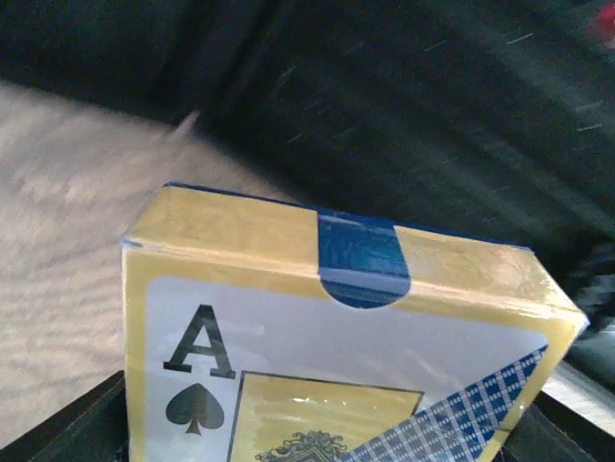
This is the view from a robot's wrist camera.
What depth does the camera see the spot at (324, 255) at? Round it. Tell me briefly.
6 centimetres or so.
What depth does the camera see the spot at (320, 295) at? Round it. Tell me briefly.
6 centimetres or so.
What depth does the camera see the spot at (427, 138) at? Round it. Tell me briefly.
15 centimetres or so.
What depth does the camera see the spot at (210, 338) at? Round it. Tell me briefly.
6 centimetres or so.
